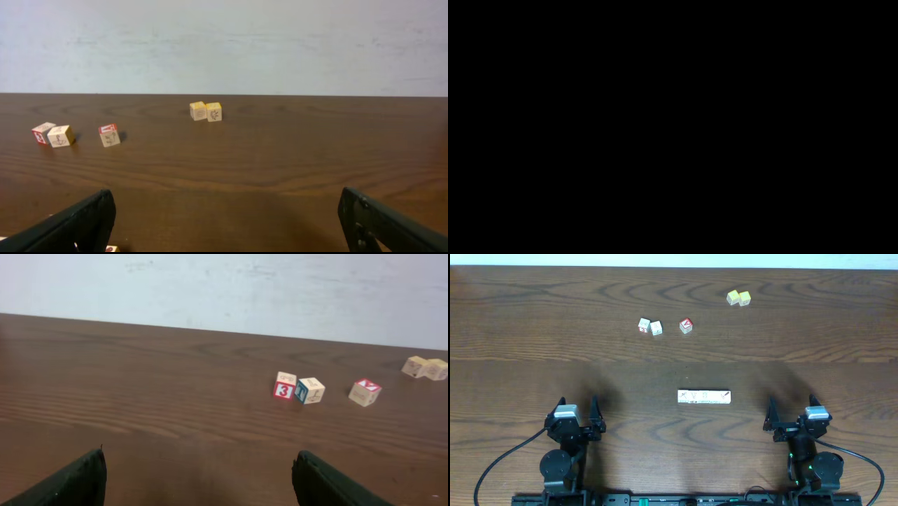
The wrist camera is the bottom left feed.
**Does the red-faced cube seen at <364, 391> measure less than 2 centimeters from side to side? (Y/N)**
N

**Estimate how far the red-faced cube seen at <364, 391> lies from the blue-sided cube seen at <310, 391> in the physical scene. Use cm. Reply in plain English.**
The direct distance between the blue-sided cube seen at <310, 391> and the red-faced cube seen at <364, 391> works out to 9.1 centimeters.

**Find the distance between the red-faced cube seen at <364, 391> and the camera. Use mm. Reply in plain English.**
Relative to the camera, the red-faced cube seen at <364, 391> sits at a depth of 389 millimeters.

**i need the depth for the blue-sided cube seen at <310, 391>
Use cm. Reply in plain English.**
From the lens, the blue-sided cube seen at <310, 391> is about 37.8 centimeters away.

